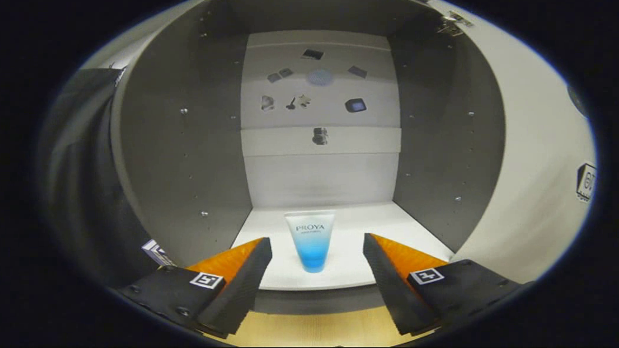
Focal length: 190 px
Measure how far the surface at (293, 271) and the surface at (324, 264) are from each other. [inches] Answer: Around 1.7 inches, point to point.
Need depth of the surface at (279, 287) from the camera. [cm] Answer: Maybe 19.6 centimeters.
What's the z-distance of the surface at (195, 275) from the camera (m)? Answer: The surface at (195, 275) sits about 0.073 meters away.
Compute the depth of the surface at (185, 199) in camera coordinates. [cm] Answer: Maybe 19.7 centimeters.
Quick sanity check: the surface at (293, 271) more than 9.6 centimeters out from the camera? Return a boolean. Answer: True
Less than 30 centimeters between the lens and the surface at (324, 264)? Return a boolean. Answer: True
